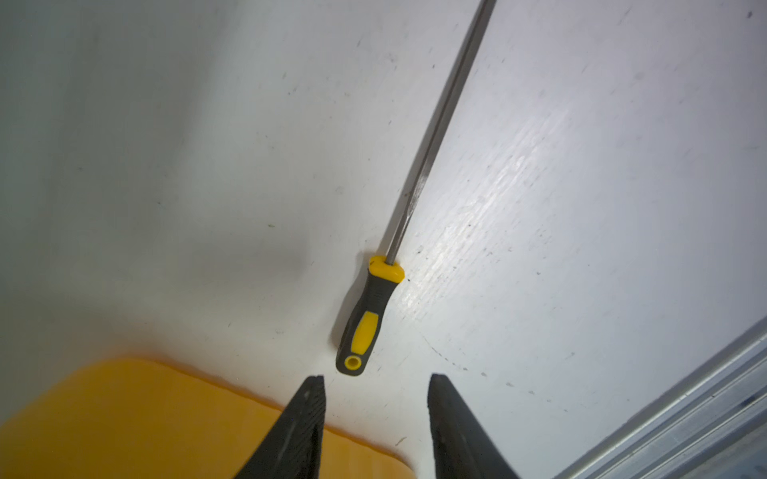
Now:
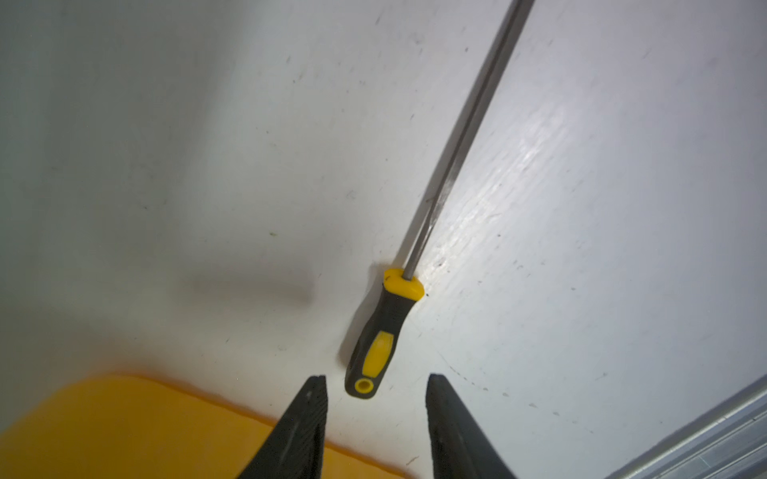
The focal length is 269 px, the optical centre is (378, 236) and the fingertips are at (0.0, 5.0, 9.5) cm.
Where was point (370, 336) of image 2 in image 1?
[357, 316]
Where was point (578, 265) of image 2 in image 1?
[541, 252]
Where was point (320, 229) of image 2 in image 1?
[312, 220]
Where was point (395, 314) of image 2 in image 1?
[379, 296]
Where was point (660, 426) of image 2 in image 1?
[628, 403]
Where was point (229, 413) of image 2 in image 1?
[230, 395]
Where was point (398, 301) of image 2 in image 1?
[381, 284]
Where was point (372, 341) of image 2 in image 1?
[359, 320]
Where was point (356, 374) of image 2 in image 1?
[345, 351]
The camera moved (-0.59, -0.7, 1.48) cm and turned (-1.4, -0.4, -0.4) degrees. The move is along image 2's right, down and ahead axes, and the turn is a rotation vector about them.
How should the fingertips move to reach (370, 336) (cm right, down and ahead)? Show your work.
Same point in image 1: (357, 316)
Lens distortion: small
Without the rotation = (357, 316) rotated by (1.4, 0.4, 0.4) degrees = (358, 309)
Shift in y = 309 - 336 = -27 px
Pixels from centre = 309 - 236 = 73 px
Depth = (focal length * move down - pixels from centre * move ahead) / shift = (269 * (-0.7) - 73 * 1.48) / (-27) = (-188.3 - 108.04) / (-27) = -296.34 / (-27) = 11.0 cm
Right of the camera ~ -0.3 cm
Down from the camera ~ 3.9 cm
From the fingertips = (right, down, depth) - fingertips = (-0.3, 3.9, 11.0) - (0.0, 5.0, 9.5) = (-0.3, -1.1, 1.5) cm
Would closing now pinch that exact spot? no
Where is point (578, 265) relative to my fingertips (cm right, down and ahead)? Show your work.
Same point in image 1: (541, 252)
Lens distortion: small
Without the rotation = (541, 252) rotated by (1.4, 0.4, 0.4) degrees = (543, 247)
Shift in x = 543 - 578 = -35 px
Pixels from centre = 543 - 378 = 165 px
Depth = (focal length * move right - pixels from centre * move ahead) / shift = (269 * (-0.59) - 165 * 1.48) / (-35) = (-158.71 - 244.2) / (-35) = -402.91 / (-35) = 11.5 cm
Right of the camera = (x - centre x) * depth / focal length = (578 - 378) * 11.5 / 269 = 8.6 cm
Down from the camera = (y - centre y) * depth / focal length = (265 - 236) * 11.5 / 269 = 1.2 cm
From the fingertips = (right, down, depth) - fingertips = (8.6, 1.2, 11.5) - (0.0, 5.0, 9.5) = (8.6, -3.8, 2.0) cm
Would closing now pinch that exact spot? no
